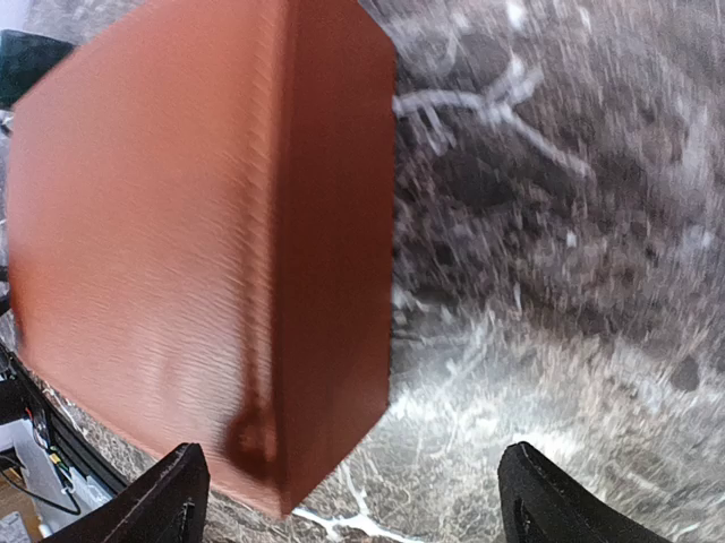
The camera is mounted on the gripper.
Report the depth value at the spot at column 127, row 528.
1. 116 mm
2. 55 mm
3. 37 mm
4. 80 mm
-> 2.
How far away does the spot at column 110, row 163 sit from the point where this was shot?
1. 110 mm
2. 75 mm
-> 1.
If you stretched a string from the spot at column 429, row 226 straight to the spot at column 246, row 232, how long would it be?
1. 335 mm
2. 90 mm
3. 174 mm
4. 647 mm
-> 2.
The spot at column 229, row 20 vs the spot at column 429, row 226: is the first one nearer the camera?
1. Yes
2. No
-> 1.
In this image, is the spot at column 109, row 320 over 300 mm away from the camera?
1. Yes
2. No
-> 2.
I'm wondering how far the spot at column 168, row 128 is from the spot at column 110, row 163.
1. 32 mm
2. 19 mm
3. 97 mm
4. 56 mm
-> 1.
What distance separates the spot at column 168, row 128 from the camera?
1. 60 mm
2. 97 mm
-> 2.
